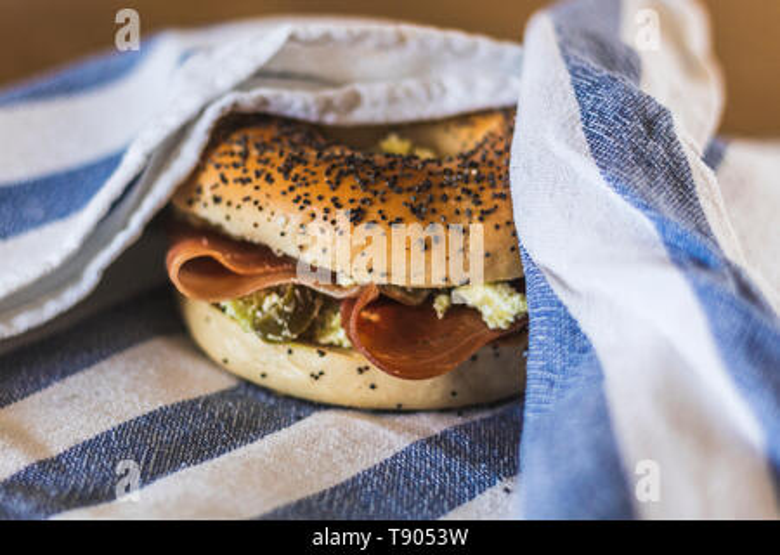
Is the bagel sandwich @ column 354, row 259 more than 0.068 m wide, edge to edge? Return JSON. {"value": true}
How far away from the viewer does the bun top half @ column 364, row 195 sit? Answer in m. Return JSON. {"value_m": 0.333}
